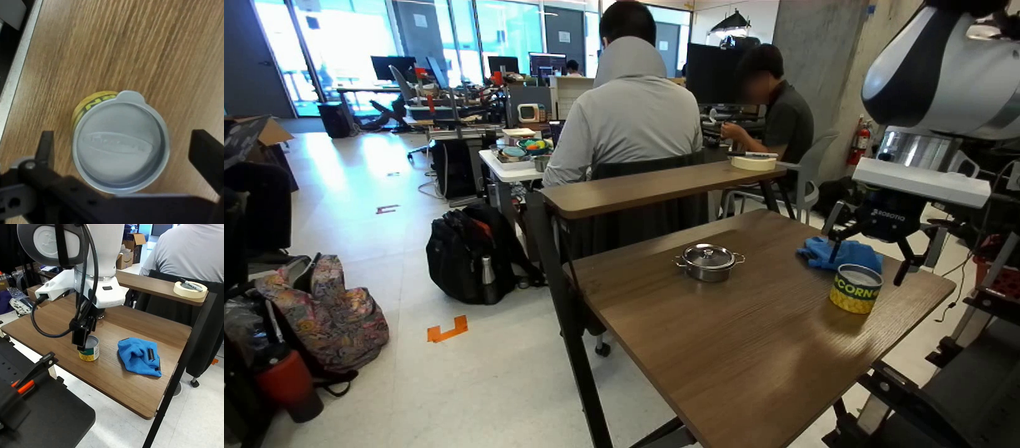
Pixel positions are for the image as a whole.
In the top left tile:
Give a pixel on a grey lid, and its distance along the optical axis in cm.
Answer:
(120, 148), 18.6 cm

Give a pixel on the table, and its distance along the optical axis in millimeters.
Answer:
[163, 56], 228 millimeters

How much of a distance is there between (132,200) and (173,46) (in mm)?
169

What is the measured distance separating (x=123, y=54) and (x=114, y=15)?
0.033m

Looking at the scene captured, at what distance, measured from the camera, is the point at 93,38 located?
21.5 cm

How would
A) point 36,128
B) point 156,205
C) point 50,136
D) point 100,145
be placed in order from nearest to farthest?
point 156,205 < point 50,136 < point 100,145 < point 36,128

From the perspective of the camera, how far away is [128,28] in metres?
0.220

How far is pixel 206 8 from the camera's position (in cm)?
23.0

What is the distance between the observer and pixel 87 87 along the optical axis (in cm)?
22.1

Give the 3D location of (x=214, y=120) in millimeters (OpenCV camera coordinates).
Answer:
(94, 8, 248)

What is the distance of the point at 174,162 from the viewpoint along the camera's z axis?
0.249 meters

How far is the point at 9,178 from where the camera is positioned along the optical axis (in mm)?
107

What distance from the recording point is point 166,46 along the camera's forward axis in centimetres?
22.8

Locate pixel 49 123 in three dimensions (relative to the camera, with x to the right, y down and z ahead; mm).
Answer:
(-56, 11, 220)

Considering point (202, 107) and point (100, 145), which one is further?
point (202, 107)

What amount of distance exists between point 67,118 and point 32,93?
3.8cm

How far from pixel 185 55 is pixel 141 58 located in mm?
40

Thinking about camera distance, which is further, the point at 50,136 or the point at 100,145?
the point at 100,145

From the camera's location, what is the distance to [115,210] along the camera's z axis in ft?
0.254
